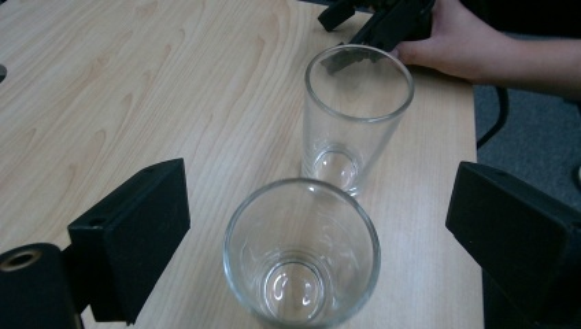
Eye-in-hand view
(1) How far into the scene is the spot at pixel (477, 48), counting from the camera?
A. 282 millimetres B. 175 millimetres
Solution: A.
(2) By how much does the camera's distance to the spot at pixel (88, 33) exceed its distance to the spot at pixel (55, 170)?
A. 104 millimetres B. 63 millimetres C. 38 millimetres D. 171 millimetres
Solution: A.
(3) Calculate the distance from the spot at pixel (36, 152) to the spot at pixel (358, 243).
A. 301 millimetres B. 178 millimetres C. 863 millimetres D. 510 millimetres
Solution: A.
(4) Compute the depth of the spot at pixel (170, 305) in camera coordinates.
A. 206 millimetres B. 40 millimetres C. 119 millimetres D. 69 millimetres
Solution: A.
(5) What's the range from the camera to the spot at pixel (358, 243)?
A. 134 millimetres B. 250 millimetres
Solution: A.
(6) Let me check the distance from the spot at pixel (170, 305) to the spot at pixel (88, 33).
A. 93 millimetres B. 179 millimetres C. 348 millimetres
Solution: C.
